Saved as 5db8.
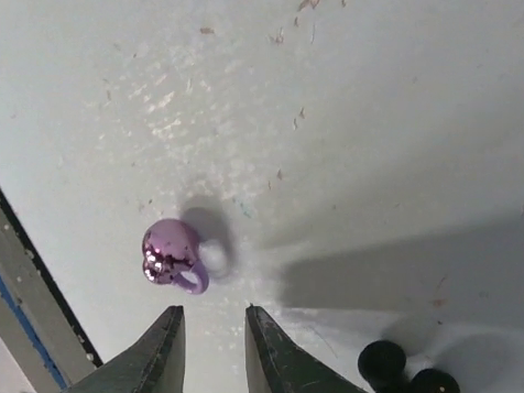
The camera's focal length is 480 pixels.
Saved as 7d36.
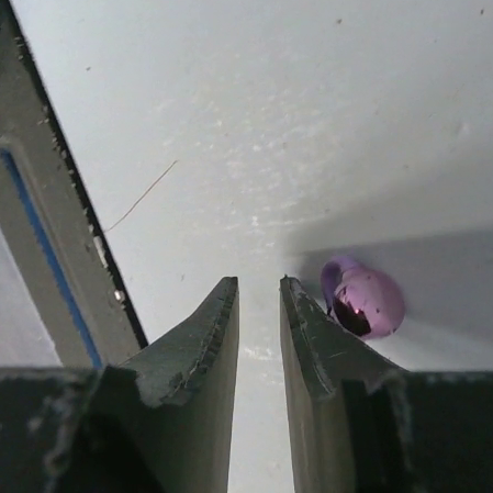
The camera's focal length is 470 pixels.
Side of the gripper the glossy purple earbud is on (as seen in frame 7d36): right
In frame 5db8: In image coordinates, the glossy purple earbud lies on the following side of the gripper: left.
